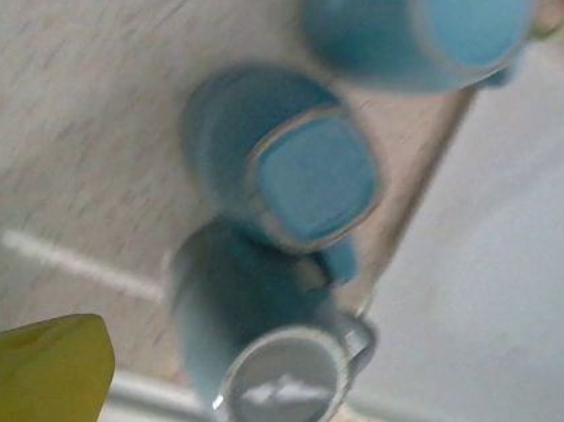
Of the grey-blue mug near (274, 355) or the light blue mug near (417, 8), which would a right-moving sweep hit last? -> The light blue mug
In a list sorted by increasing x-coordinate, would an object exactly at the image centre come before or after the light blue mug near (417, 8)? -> Before
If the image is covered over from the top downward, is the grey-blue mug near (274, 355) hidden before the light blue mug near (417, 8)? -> No
